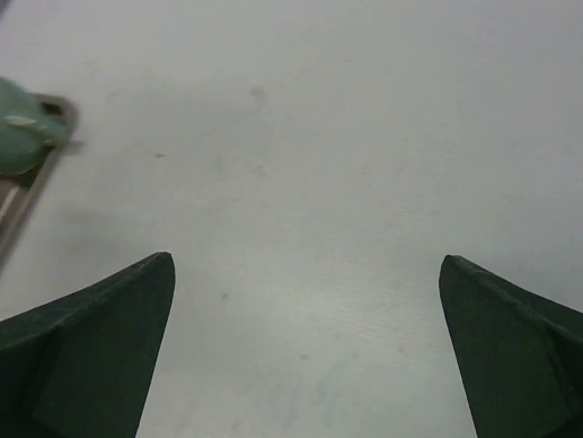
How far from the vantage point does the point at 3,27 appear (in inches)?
26.72

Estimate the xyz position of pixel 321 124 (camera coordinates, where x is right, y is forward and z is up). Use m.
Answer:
(0.031, 0.446, 0.095)

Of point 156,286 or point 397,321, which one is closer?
point 156,286

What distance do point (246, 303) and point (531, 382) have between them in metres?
0.332

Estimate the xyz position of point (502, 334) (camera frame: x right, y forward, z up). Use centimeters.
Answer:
(4.8, 9.9, -2.6)

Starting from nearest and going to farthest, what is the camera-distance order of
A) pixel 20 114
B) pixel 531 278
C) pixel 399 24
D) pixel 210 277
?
pixel 531 278, pixel 210 277, pixel 399 24, pixel 20 114

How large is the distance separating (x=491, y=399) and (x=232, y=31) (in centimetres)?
51.6

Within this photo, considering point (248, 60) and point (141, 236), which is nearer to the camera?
point (141, 236)

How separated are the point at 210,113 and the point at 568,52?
1.195 feet

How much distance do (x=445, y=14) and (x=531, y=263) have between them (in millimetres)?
272

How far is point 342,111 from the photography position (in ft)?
1.457

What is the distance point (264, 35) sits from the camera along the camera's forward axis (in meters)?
0.513

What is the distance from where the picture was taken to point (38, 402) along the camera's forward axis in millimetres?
78

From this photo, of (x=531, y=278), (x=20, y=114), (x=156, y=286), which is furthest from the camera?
(x=20, y=114)

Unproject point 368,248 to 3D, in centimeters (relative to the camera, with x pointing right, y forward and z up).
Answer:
(6.7, 38.6, -2.6)

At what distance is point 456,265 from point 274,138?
347mm

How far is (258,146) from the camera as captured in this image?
1.509ft

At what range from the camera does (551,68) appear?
391 mm

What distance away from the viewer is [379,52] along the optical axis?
0.456m

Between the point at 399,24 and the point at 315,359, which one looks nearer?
the point at 315,359

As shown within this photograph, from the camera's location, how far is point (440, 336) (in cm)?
34.3

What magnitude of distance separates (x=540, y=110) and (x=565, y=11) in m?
0.114

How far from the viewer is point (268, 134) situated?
46.1 cm
